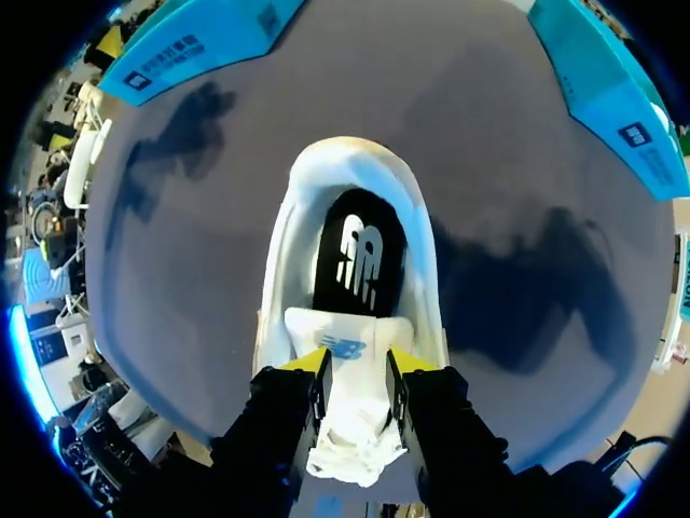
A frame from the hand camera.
how far is the surface at (432,145) from the surface at (477,264) in real life Answer: about 11.5cm
Distance from the surface at (174,350) to the surface at (263,117)? Answer: about 32.3cm
Depth estimate for the surface at (419,380), please. Answer: about 7.8cm
How far into the scene is the surface at (432,145), counting from the camera? Answer: about 17.7cm
From the camera's point of view, is the surface at (477,264) or the surface at (166,299) farther away? Answer: the surface at (166,299)
The surface at (539,291) or the surface at (174,350), farther from camera? Answer: the surface at (174,350)
how far the surface at (419,380) from the surface at (166,299) Answer: about 31.3cm
